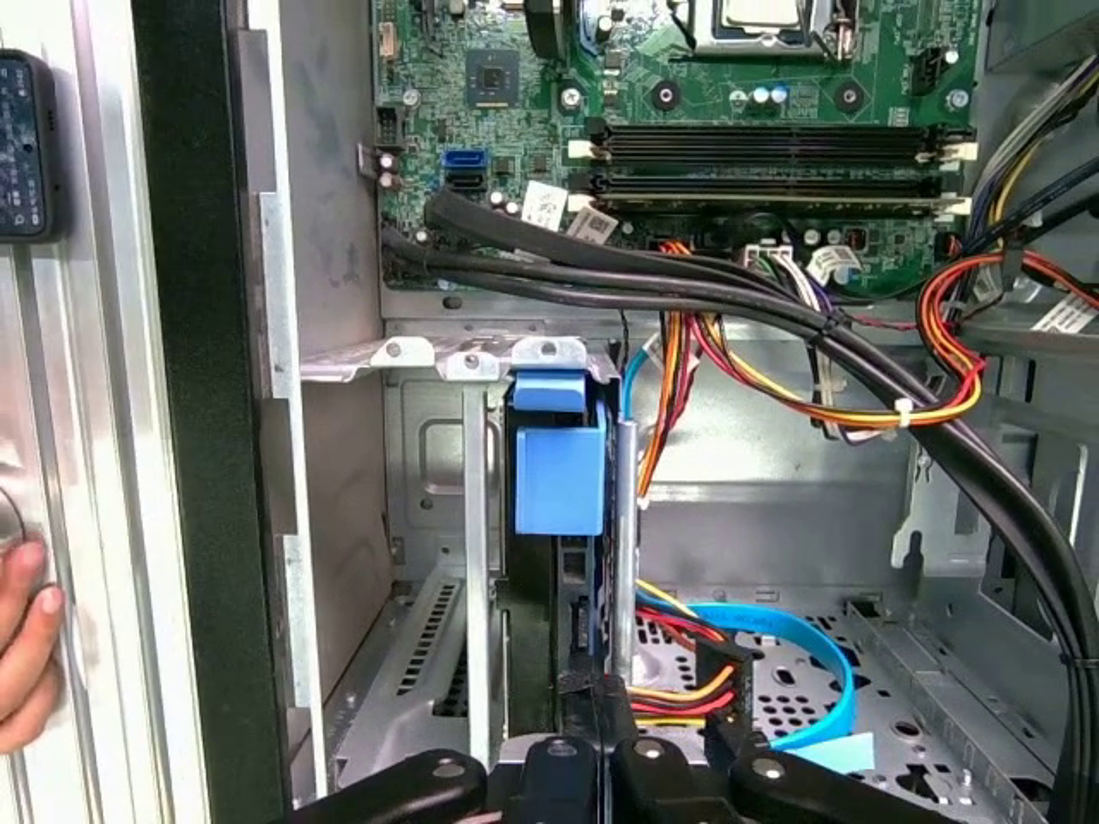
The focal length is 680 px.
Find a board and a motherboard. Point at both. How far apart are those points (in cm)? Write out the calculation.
Board: at (433, 115), depth: about 27.9 cm
Motherboard: at (718, 127), depth: about 27.2 cm
Offset across the image: about 11.6 cm
Depth offset = 27.9 - 27.2 = 0.7 cm
Straight-line distance = sqrt(offset across the image^2 + depth offset^2) = sqrt(11.6^2 + 0.7^2) = 11.6 cm
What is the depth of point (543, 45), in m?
0.24
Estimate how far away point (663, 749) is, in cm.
11.1
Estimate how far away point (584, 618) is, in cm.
17.6
